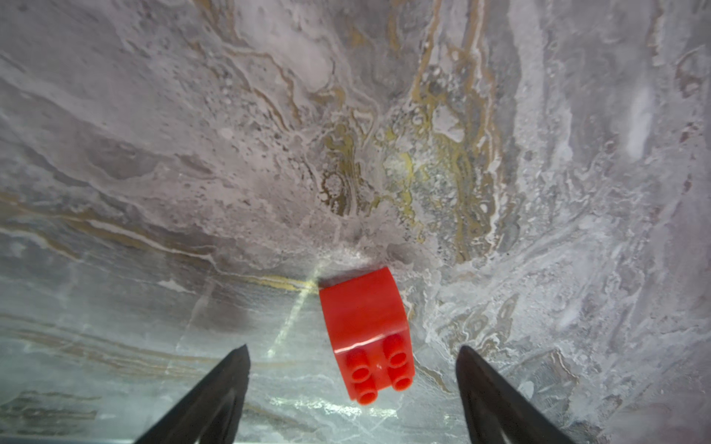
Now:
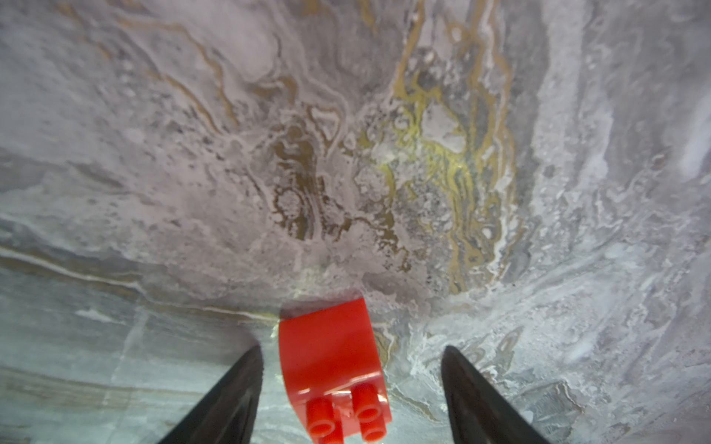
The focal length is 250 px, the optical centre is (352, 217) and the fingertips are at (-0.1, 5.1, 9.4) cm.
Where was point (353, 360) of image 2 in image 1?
[383, 322]
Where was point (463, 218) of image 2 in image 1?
[464, 195]
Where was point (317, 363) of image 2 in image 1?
[354, 326]
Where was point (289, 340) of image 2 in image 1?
[329, 306]
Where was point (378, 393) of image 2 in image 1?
[405, 344]
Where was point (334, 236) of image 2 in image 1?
[366, 212]
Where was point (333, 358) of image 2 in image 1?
[366, 322]
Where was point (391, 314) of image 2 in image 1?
[410, 282]
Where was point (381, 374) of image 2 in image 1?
[407, 331]
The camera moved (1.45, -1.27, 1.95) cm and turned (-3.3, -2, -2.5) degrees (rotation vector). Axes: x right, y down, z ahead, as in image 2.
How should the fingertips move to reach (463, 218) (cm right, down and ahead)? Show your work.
Same point in image 1: (464, 195)
Lens distortion: small
Without the rotation = (464, 195) rotated by (3.3, 2, 2.5) degrees = (477, 185)
Disparity in y = 185 - 218 = -33 px
Pixels from centre = 185 - 217 = -32 px
Depth = (focal length * move down - pixels from centre * move ahead) / disparity = (250 * (-1.27) - (-32) * 1.95) / (-33) = (-317.5 - (-62.4)) / (-33) = -255.1 / (-33) = 7.7 cm
Right of the camera = (x - centre x) * depth / focal length = (463 - 352) * 7.7 / 250 = 3.4 cm
Down from the camera = (y - centre y) * depth / focal length = (218 - 217) * 7.7 / 250 = 0.0 cm
From the fingertips = (right, down, depth) - fingertips = (3.4, 0.0, 7.7) - (-0.1, 5.1, 9.4) = (3.5, -5.1, -1.7) cm
Would closing now pinch that exact spot? no
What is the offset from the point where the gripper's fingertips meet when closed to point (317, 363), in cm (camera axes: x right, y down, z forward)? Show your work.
Same point in image 1: (354, 326)
Lens distortion: small
Without the rotation = (354, 326) rotated by (3.3, 2, 2.5) degrees = (358, 309)
Disparity in y = 309 - 363 = -54 px
Pixels from centre = 309 - 217 = 92 px
Depth = (focal length * move down - pixels from centre * move ahead) / disparity = (250 * (-1.27) - 92 * 1.95) / (-54) = (-317.5 - 179.4) / (-54) = -496.9 / (-54) = 9.2 cm
Right of the camera ≈ -1.3 cm
Down from the camera ≈ 5.0 cm
From the fingertips = (right, down, depth) - fingertips = (-1.3, 5.0, 9.2) - (-0.1, 5.1, 9.4) = (-1.2, -0.1, -0.2) cm
Would closing now pinch that exact spot? yes
